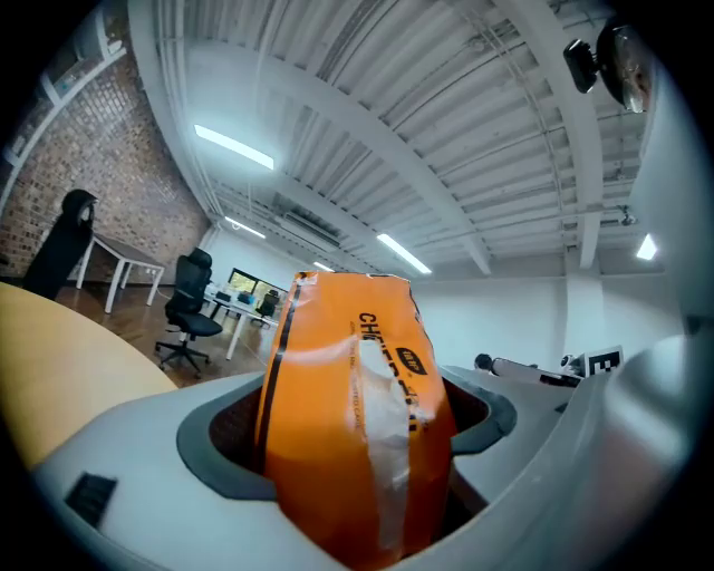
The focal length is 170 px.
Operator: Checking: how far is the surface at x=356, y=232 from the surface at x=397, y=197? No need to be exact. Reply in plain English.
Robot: approx 1.1 m
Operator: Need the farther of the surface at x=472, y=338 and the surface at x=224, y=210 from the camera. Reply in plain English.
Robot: The surface at x=224, y=210 is further.
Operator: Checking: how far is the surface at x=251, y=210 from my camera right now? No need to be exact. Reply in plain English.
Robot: Looks like 3.5 m.
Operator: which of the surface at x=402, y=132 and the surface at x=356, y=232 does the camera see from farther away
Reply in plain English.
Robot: It would be the surface at x=356, y=232.
